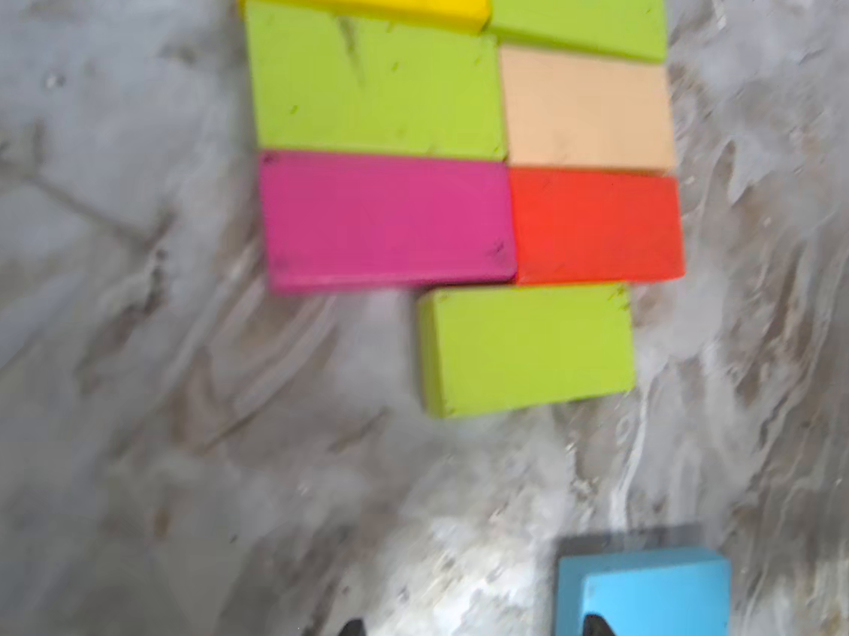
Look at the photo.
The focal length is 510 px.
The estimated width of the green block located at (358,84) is 0.029 m.
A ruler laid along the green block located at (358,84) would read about 0.059 m.
